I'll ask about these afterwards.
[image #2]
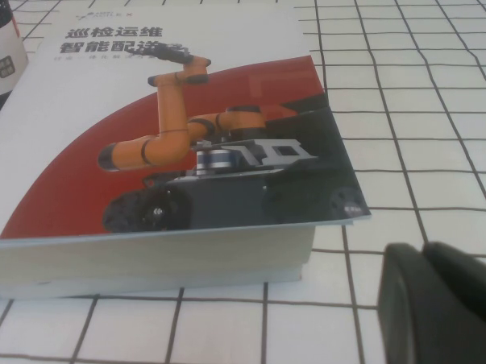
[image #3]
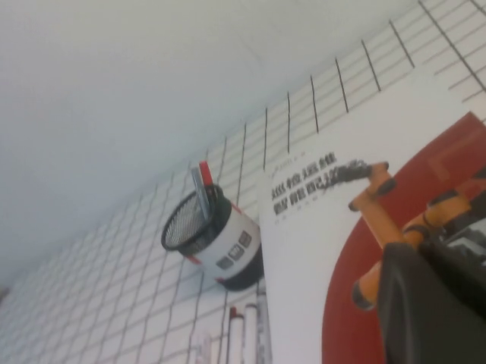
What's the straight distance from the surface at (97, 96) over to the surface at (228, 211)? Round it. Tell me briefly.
Best guess: 46 cm.
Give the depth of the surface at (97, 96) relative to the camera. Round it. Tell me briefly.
That's 83 cm.
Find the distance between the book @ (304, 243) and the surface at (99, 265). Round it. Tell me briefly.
Roughly 57 cm in a straight line.
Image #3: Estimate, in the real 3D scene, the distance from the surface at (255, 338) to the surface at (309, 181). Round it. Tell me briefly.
My estimate is 16 cm.
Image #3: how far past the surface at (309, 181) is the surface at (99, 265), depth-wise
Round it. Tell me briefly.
The surface at (99, 265) sits 42 cm further back.
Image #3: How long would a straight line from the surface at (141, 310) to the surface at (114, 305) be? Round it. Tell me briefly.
9 cm
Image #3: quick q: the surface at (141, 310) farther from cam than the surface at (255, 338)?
Yes
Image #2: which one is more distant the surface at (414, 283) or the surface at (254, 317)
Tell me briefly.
Farther: the surface at (254, 317)
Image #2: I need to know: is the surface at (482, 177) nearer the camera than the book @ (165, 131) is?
No
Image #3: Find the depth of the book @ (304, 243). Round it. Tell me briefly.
That's 39 cm.
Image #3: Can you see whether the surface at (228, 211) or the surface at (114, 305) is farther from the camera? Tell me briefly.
The surface at (114, 305), by depth.
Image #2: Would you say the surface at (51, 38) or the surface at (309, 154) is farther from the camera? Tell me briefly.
The farther one is the surface at (51, 38).
